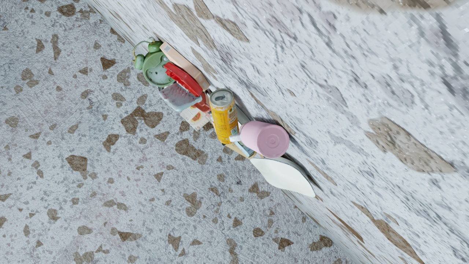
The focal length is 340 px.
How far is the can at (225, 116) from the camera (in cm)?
80.3
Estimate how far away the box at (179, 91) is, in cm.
95.2
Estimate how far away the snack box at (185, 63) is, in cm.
94.5
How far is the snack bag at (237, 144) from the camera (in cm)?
112.6
